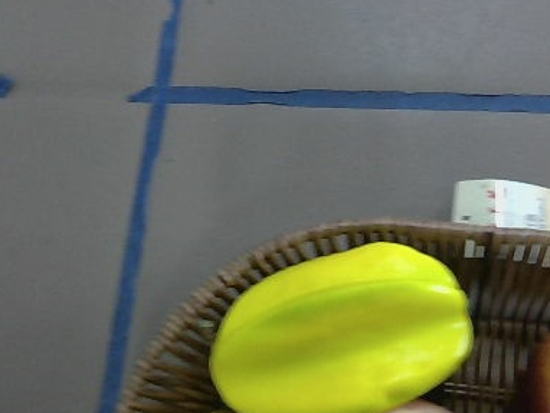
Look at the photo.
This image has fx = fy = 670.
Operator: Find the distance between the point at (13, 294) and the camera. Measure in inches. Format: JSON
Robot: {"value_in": 13.6}
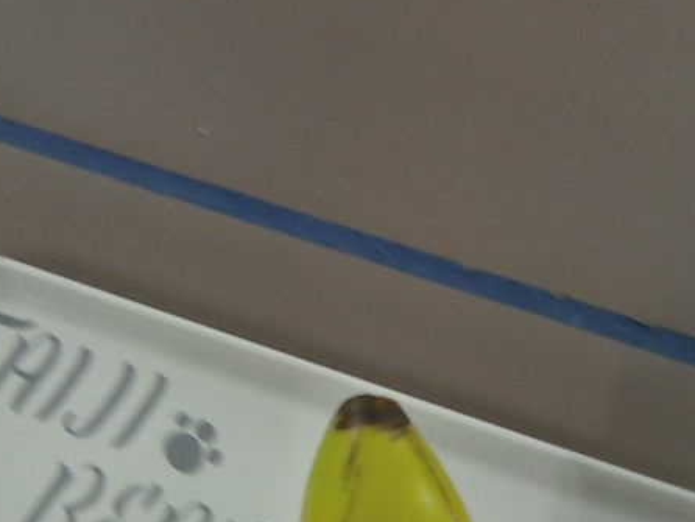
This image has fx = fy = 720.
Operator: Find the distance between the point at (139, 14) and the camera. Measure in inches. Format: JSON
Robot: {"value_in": 11.6}
